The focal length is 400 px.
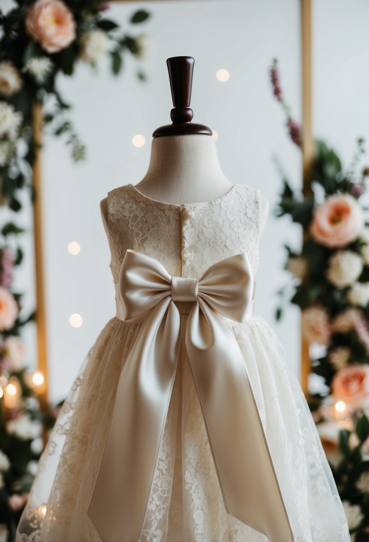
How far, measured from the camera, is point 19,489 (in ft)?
5.44

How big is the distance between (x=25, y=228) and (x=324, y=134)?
135cm

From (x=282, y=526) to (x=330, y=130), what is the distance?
152cm

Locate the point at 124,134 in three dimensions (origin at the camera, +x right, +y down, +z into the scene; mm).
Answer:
(-258, -585, 1731)

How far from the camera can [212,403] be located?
72 centimetres

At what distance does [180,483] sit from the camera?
0.74m

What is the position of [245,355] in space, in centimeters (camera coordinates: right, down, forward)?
(12, 17, 80)

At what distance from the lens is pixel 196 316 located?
74 centimetres

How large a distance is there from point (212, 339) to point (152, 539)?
0.36 metres

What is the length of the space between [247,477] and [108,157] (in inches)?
55.8

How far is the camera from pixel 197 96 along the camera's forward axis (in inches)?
66.2

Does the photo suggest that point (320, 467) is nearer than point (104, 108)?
Yes

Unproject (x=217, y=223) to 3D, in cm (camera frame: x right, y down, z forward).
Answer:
(7, -10, 82)

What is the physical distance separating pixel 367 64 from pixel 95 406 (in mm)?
1679

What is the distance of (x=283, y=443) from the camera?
2.51 ft

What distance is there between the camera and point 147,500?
27.2 inches

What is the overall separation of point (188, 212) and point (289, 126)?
103cm

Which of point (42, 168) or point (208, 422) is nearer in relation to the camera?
point (208, 422)

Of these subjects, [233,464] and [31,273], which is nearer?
[233,464]

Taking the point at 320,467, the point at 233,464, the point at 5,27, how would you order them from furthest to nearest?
1. the point at 5,27
2. the point at 320,467
3. the point at 233,464

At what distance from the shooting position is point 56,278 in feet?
6.05

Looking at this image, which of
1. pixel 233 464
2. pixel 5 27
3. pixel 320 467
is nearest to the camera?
pixel 233 464

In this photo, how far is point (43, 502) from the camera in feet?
3.06
